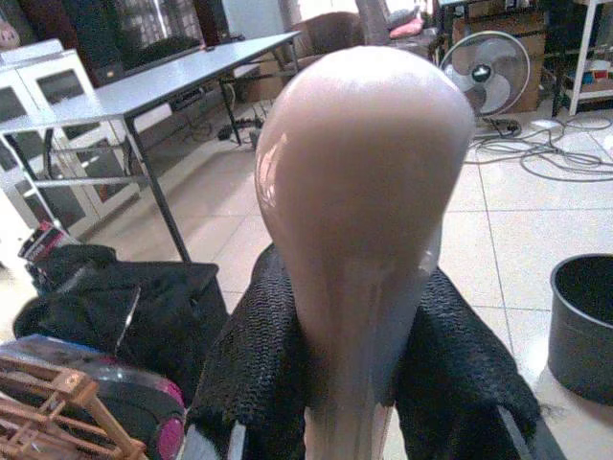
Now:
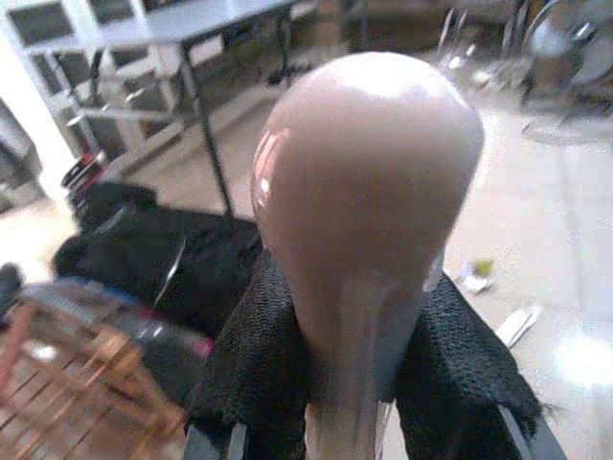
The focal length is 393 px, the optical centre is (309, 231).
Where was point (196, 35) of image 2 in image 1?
[138, 107]
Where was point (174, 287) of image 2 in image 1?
[133, 333]
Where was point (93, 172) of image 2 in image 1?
[50, 238]
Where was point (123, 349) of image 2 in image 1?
[83, 382]
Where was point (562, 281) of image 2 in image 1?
[486, 283]
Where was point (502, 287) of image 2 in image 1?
hidden
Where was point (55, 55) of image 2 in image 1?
[6, 135]
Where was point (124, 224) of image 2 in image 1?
[84, 283]
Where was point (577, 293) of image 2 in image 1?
[499, 292]
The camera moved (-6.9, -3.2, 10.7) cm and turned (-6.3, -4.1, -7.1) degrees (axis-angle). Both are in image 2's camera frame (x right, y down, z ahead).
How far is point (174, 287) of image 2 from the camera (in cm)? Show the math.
In image 1: (133, 333)
Lens distortion: small
Corrected for the turn = (133, 333) rotated by (6.3, 4.1, 7.1) degrees = (161, 266)
Disparity in y = 266 - 287 = -21 px
Pixels from centre = 266 - 231 = 35 px
Depth = (focal length · move down - pixels from centre · move ahead) / disparity = (393 · (-3.2) - 35 · 10.7) / (-21) = (-1257.6 - 374.5) / (-21) = -1632.1 / (-21) = 77.7 cm
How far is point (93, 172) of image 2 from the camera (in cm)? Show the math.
In image 1: (50, 238)
Lens distortion: small
Corrected for the turn = (50, 238) rotated by (6.3, 4.1, 7.1) degrees = (90, 166)
Disparity in y = 166 - 172 = -6 px, too small to triangulate
Depth by eye ≈ 114.9 cm
